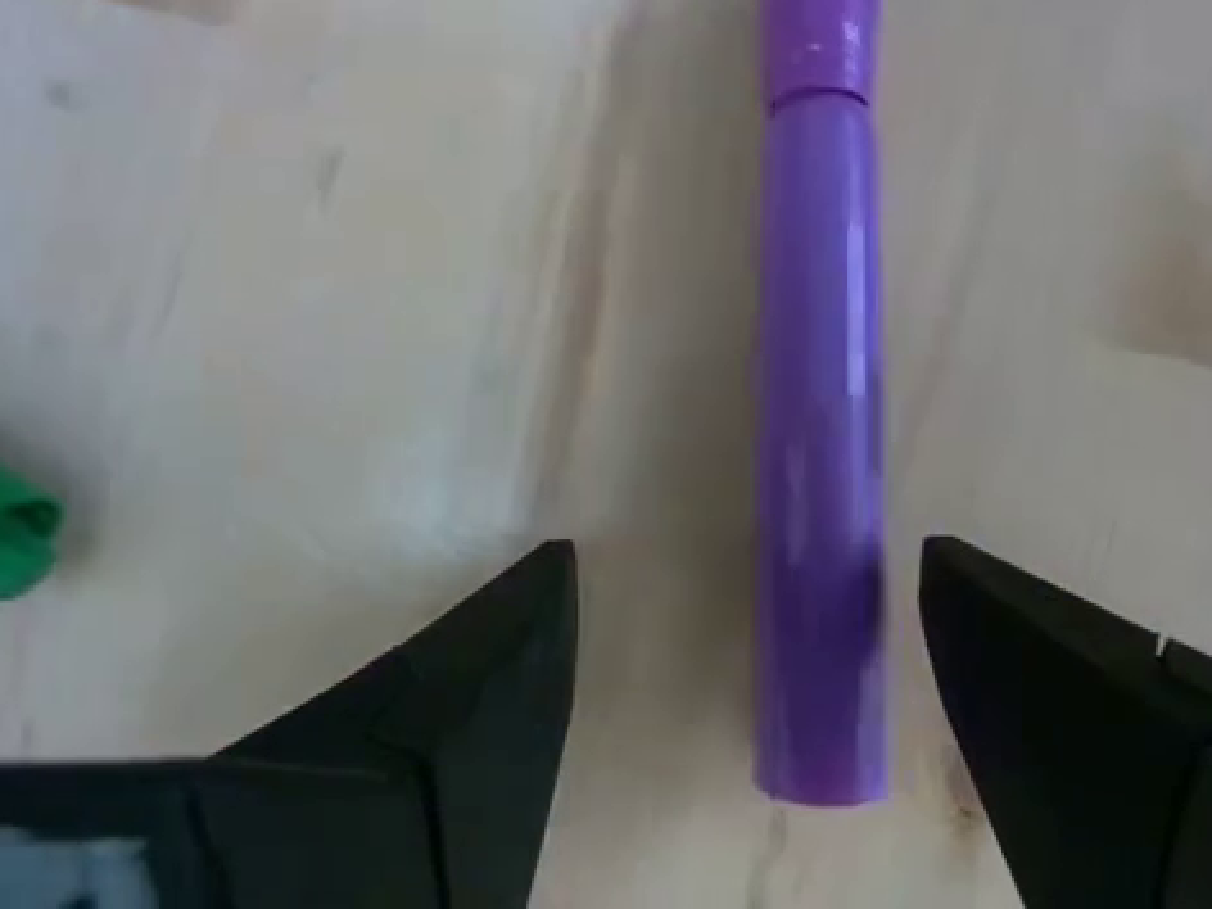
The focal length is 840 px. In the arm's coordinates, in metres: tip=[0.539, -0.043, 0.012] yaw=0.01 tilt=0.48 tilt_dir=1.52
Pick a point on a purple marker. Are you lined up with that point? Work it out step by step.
Purple marker: pixel (822, 686)
Spot straight below the gripper: (767, 581)
Offset right in the image ≈ 0.007 m
Offset up in the image ≈ -0.013 m
Image right, in the arm's axes = (cos(yaw), sin(yaw)) = (cos(0.01), sin(0.01)) = (1.000, 0.010)
Image up, in the arm's axes = (-sin(yaw), cos(yaw)) = (-0.010, 1.000)
Move = offset right × image right + offset up × image up = 0.007 × (1.000, 0.010) + (-0.013) × (-0.010, 1.000) = (0.007, -0.013) m
Goal = tip + move = (0.539, -0.043) + (0.007, -0.013) = (0.546, -0.056) m
Distance to move = √(0.007² + (-0.013)²) = 0.015 m
Lined up (within 0.02 m)? 0.015 < 0.02, so yes
